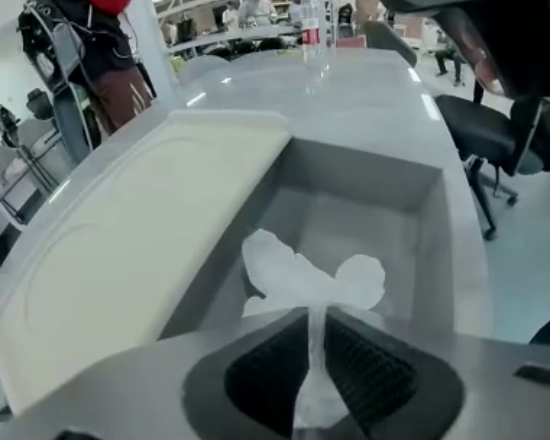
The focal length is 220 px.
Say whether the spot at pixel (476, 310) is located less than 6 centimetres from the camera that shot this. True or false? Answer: False
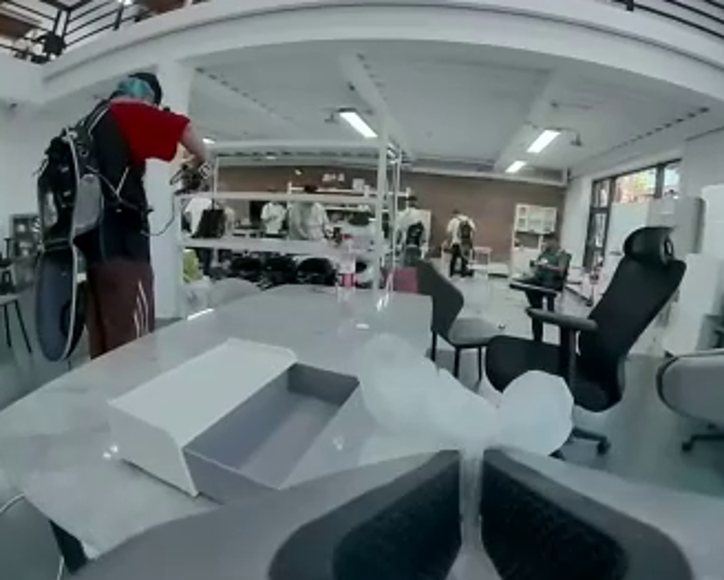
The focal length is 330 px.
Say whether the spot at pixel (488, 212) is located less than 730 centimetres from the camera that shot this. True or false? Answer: True
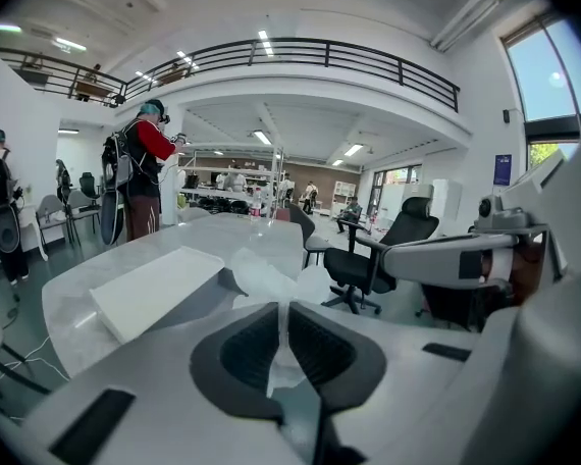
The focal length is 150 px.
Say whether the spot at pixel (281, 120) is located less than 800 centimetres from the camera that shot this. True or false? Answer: True
